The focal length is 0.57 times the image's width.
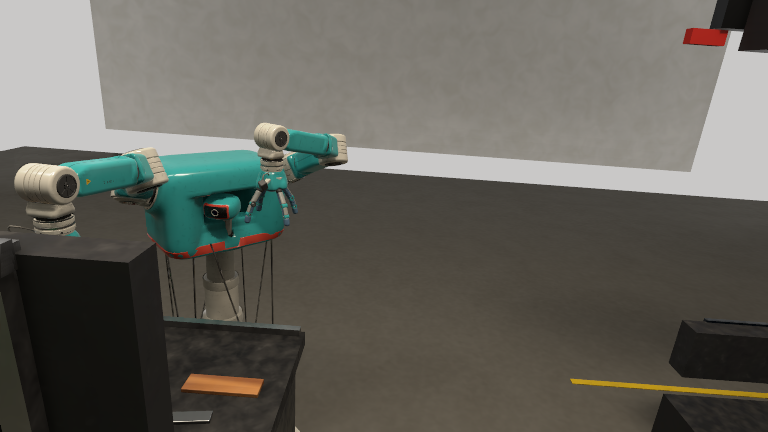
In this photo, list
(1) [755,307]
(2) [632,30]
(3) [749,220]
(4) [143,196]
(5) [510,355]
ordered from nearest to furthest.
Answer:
(4) [143,196] → (5) [510,355] → (1) [755,307] → (3) [749,220] → (2) [632,30]

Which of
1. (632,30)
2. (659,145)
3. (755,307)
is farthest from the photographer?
(659,145)

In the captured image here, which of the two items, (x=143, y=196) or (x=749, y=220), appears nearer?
(x=143, y=196)

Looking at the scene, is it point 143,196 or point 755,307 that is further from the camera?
point 755,307

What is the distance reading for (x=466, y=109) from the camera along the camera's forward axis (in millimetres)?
8910

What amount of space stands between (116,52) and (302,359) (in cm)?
875.6

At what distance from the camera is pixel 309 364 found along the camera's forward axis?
251.4cm

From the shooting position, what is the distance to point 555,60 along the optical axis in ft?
28.160

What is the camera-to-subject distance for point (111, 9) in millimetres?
8497

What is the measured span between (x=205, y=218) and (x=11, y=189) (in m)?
5.084

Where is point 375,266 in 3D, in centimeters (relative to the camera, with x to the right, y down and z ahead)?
(-7.2, 42.7, 380.3)

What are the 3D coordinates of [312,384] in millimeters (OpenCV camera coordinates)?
(-375, 885, 2360)

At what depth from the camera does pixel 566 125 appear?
8959mm

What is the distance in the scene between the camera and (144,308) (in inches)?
17.53

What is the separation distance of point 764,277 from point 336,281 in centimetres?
395.7

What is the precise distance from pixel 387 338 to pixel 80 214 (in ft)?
11.689

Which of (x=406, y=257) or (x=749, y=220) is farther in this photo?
(x=749, y=220)

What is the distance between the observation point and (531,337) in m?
2.932

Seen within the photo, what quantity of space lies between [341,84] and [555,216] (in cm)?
510.6

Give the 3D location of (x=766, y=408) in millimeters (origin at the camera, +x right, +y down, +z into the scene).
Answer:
(1592, 801, 1870)

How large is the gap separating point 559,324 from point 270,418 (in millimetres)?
2676

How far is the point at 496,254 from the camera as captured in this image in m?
4.246

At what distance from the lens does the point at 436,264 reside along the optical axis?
3.930 metres
